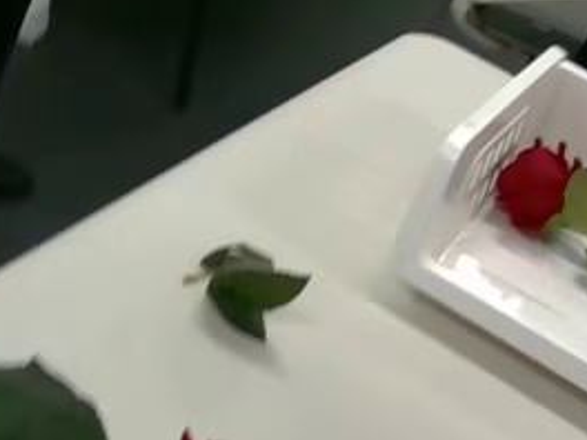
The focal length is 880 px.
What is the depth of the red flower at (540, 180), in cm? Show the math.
Physical span ≈ 7.3 cm
Edges: (509, 219), (565, 150)
Apparent span = √((565 − 509)² + (219 − 150)²) = 89 px
Depth = focal length × physical span ÷ apparent span = 880 × 7.3 ÷ 89 = 72.2 cm
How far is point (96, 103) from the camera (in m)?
2.02
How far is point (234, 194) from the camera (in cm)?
66.9
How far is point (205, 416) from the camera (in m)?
0.50
